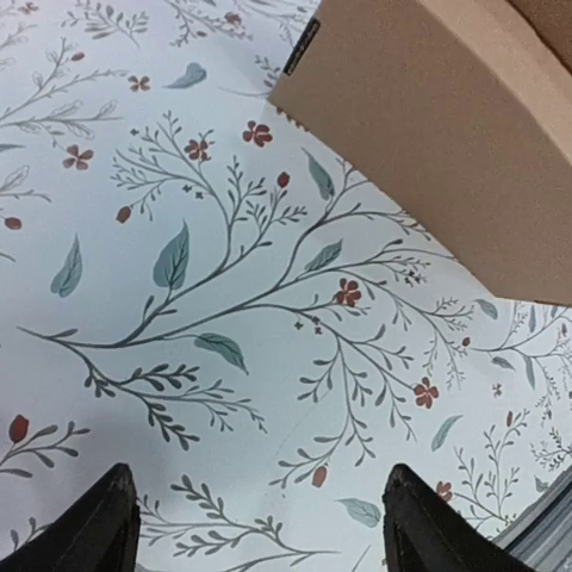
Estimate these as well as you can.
### According to the camera on the gripper, do we move up or down to point at the box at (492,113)? Reply in plain English.
In my own camera frame, to point at the box I have to go up.

### camera to the box distance pls
Use inches. Reply in plain English.
The range from the camera to the box is 4.9 in.

### how far is the box off the gripper centerline, left or right, in inches? Reply in plain English.
The left/right gap between the gripper fingers and the box measures 3.4 in right.

